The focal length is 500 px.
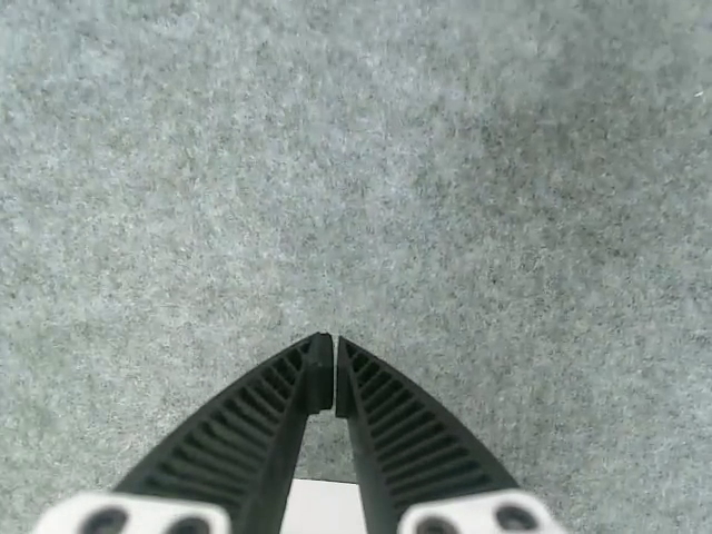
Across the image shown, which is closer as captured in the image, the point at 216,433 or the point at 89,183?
the point at 216,433

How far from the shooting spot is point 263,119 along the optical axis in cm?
21.8

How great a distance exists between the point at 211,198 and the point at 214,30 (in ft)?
0.229

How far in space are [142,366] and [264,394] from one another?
0.155m

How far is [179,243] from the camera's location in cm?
22.8

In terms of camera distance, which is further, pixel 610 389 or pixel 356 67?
pixel 610 389

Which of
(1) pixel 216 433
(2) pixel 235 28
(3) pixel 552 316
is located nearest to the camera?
(1) pixel 216 433

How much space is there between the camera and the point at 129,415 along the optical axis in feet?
0.797

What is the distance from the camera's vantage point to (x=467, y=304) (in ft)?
0.769

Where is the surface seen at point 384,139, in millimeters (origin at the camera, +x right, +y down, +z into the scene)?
(8, -56, 220)

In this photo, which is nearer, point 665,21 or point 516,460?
point 665,21

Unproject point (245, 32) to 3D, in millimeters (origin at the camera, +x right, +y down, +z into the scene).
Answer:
(-51, -98, 211)

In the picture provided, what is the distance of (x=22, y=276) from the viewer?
230 mm

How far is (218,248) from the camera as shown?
0.228 meters

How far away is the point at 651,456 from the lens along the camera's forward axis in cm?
25.0

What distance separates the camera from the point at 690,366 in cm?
24.2

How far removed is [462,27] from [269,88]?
0.085 metres

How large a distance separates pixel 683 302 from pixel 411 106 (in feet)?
0.513

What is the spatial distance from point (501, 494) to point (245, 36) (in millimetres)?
202

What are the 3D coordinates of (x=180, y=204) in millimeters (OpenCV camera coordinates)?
(-83, -28, 224)

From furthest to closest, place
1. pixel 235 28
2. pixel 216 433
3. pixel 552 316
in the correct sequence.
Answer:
pixel 552 316
pixel 235 28
pixel 216 433

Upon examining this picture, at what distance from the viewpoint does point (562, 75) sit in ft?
0.708

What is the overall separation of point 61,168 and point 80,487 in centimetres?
15.5
